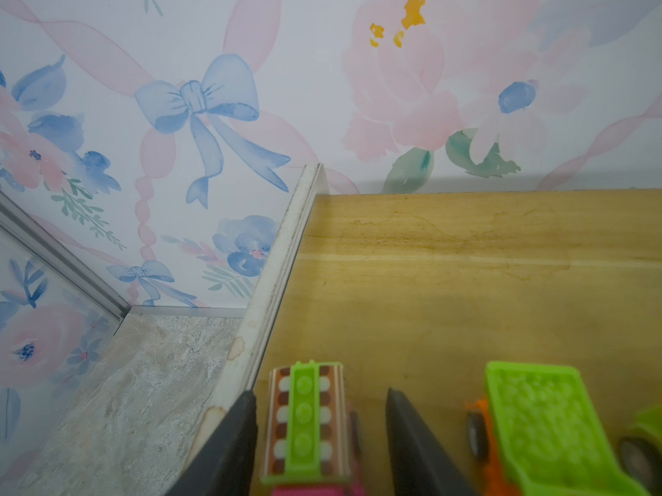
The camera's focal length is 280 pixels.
How distant is the toy truck at (541, 448) from the gripper fingertips? A rough figure will do. Use a full sentence.
From the fingertips, the distance to the toy truck at (541, 448) comes to 6 centimetres.

